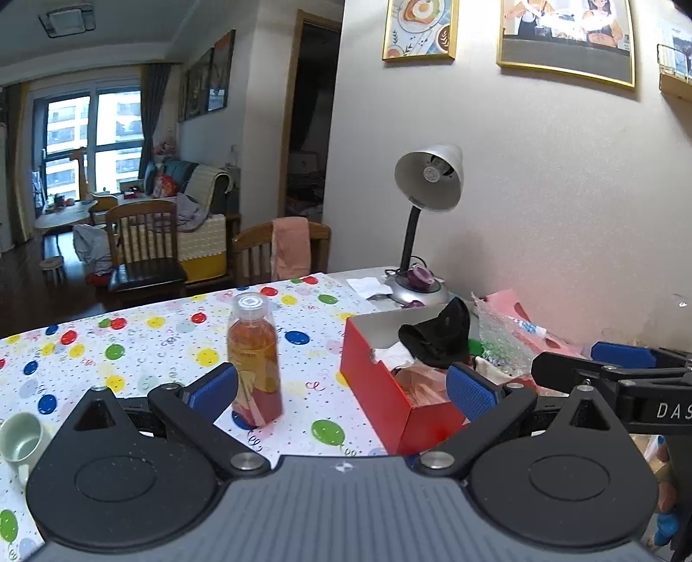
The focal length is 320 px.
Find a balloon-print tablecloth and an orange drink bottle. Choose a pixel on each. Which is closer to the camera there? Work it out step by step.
Balloon-print tablecloth: at (142, 342), depth ≈ 52.4 cm
Orange drink bottle: at (254, 363), depth ≈ 35.8 cm
Comparison: 35.8 < 52.4
Closer: orange drink bottle
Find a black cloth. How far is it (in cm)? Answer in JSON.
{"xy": [437, 335], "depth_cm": 46.1}
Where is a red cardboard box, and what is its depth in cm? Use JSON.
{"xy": [381, 389], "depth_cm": 39.6}
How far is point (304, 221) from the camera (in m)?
1.271
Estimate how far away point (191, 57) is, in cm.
271.2
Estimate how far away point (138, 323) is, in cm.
57.4
